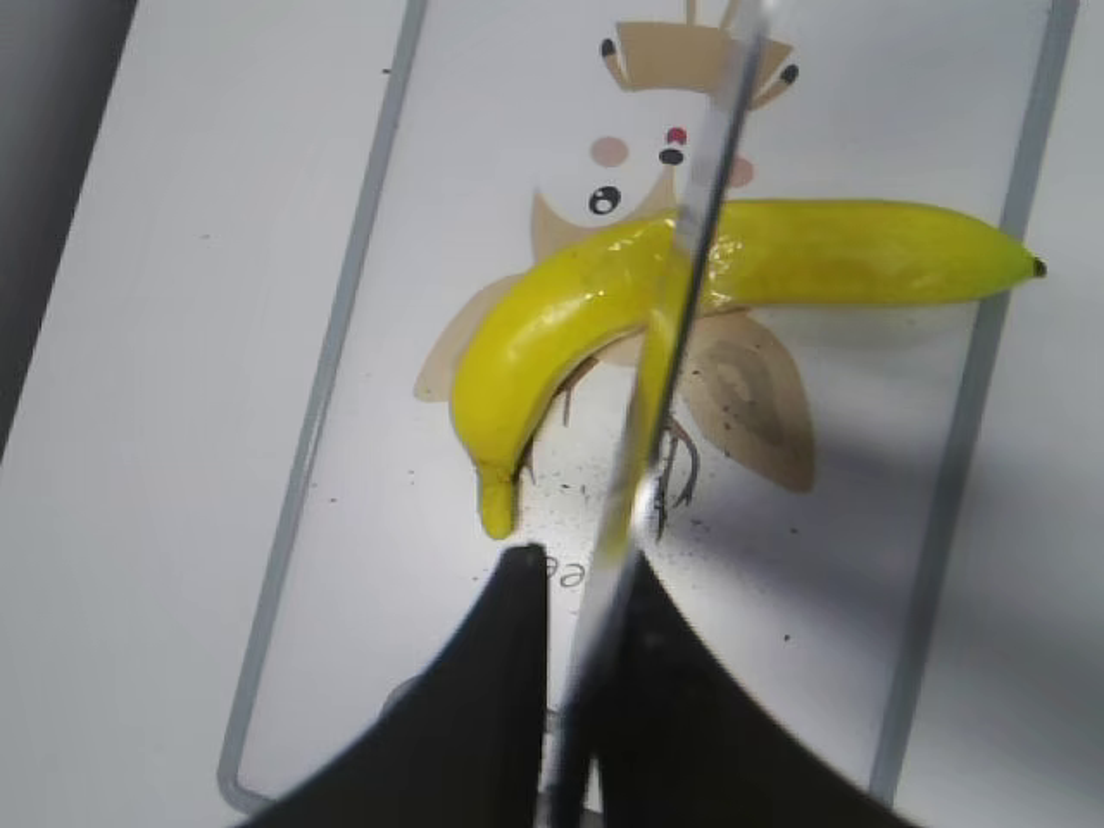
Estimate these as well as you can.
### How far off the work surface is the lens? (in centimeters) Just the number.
28.9

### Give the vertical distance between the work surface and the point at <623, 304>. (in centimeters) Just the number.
3.5

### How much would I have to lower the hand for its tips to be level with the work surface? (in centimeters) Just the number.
17.0

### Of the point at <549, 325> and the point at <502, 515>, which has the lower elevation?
point at <502, 515>

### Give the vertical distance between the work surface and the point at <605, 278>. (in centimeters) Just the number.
3.7

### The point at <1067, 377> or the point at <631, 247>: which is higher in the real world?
point at <631, 247>

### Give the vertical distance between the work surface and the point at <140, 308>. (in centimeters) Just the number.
0.0

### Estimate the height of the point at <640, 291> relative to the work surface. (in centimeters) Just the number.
3.6

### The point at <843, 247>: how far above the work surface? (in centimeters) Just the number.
3.4

